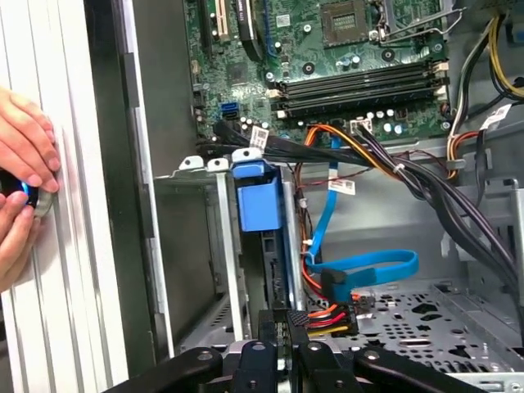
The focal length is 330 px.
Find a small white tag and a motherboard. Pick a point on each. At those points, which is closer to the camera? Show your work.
Small white tag: pixel (501, 112), depth ≈ 22.6 cm
Motherboard: pixel (281, 65), depth ≈ 32.4 cm
Comparison: 22.6 < 32.4
Closer: small white tag
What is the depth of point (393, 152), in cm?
31.6
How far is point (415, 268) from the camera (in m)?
0.175
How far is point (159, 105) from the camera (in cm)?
24.4
